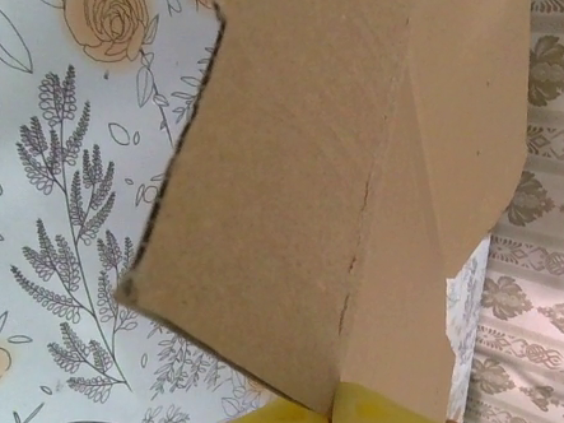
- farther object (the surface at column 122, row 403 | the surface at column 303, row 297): the surface at column 122, row 403
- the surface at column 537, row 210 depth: 21 inches
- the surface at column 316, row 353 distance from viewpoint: 3 inches
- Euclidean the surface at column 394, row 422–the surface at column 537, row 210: 21 inches
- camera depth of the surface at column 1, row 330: 6 inches
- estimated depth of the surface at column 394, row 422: 3 inches
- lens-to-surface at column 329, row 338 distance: 4 inches
